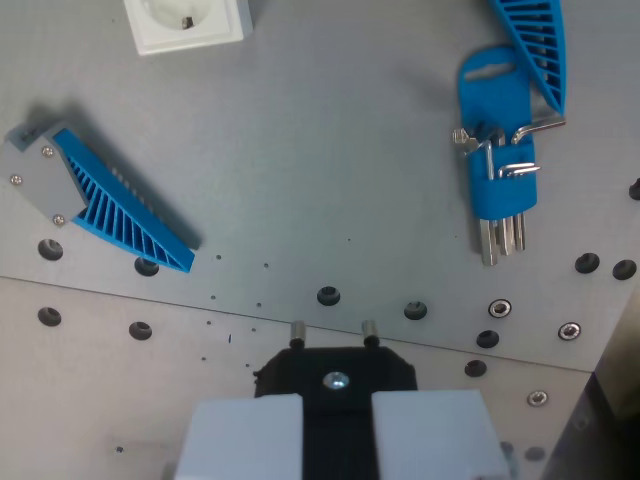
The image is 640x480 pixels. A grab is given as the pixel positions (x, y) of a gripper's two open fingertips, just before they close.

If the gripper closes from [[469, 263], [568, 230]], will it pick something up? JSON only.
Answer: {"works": false, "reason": "off_balance"}

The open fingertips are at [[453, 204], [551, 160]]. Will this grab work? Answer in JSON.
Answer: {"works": true}

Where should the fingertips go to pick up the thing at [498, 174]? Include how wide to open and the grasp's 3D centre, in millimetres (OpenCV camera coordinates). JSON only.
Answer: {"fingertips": [[452, 195], [550, 162]], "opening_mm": 69, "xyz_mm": [124, -46, 425]}

